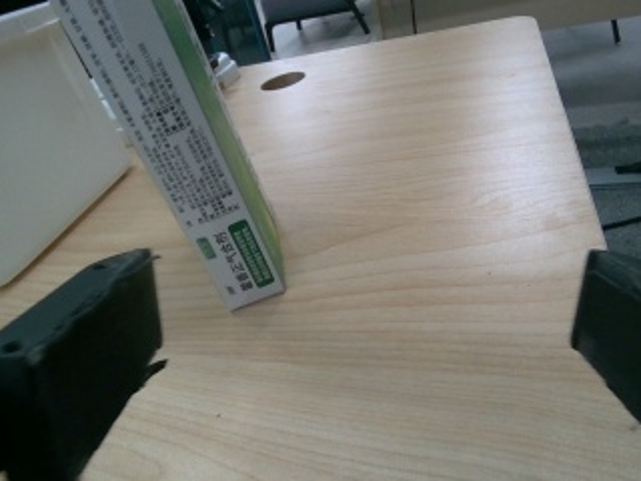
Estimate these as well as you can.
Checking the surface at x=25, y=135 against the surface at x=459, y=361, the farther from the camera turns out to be the surface at x=25, y=135.
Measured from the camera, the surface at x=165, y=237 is 271 mm away.
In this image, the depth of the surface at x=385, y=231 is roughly 219 mm.
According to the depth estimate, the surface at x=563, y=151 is 235 mm from the camera.
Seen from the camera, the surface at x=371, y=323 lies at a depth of 175 mm.
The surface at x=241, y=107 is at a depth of 433 mm.
